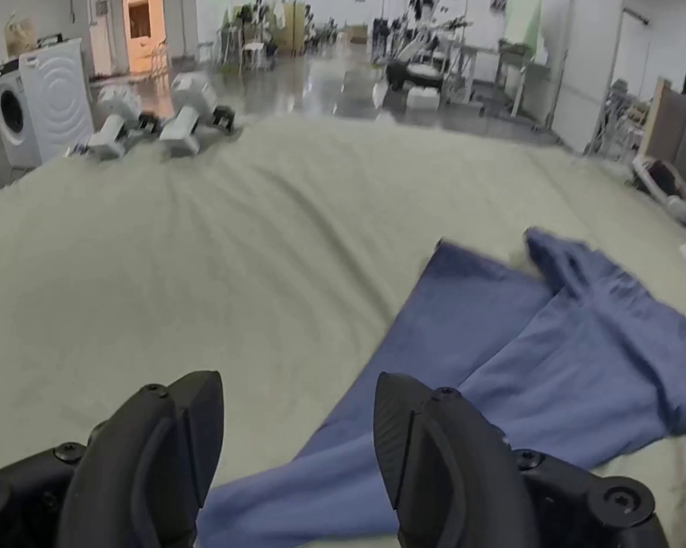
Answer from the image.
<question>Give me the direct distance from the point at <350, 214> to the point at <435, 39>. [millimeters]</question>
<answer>4076 millimeters</answer>
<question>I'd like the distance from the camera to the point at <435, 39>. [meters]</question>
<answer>3.261 meters</answer>
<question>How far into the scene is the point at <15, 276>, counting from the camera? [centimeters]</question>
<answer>31.2 centimeters</answer>
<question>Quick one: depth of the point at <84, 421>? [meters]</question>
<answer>0.211 meters</answer>
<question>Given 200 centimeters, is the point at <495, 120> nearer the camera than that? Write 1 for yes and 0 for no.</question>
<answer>0</answer>
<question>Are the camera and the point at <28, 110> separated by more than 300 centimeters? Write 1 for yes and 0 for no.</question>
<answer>0</answer>
